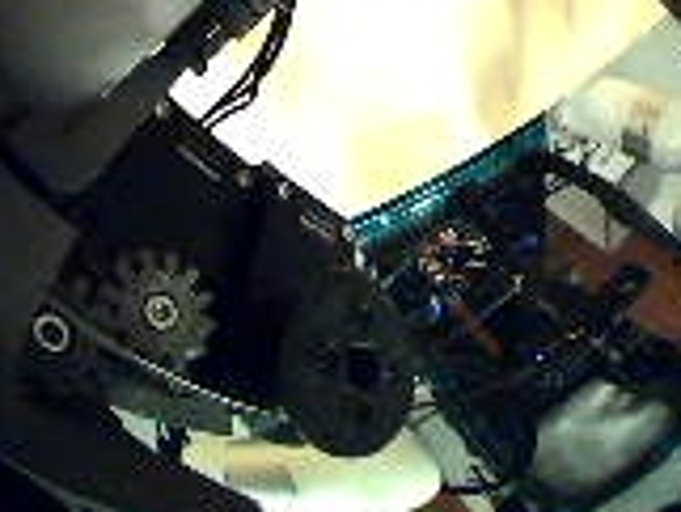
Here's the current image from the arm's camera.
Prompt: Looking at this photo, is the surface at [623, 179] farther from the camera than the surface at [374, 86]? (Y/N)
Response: Y

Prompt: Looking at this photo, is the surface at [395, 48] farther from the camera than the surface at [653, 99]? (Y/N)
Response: N

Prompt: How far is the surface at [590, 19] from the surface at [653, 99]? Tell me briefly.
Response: 13.7 cm

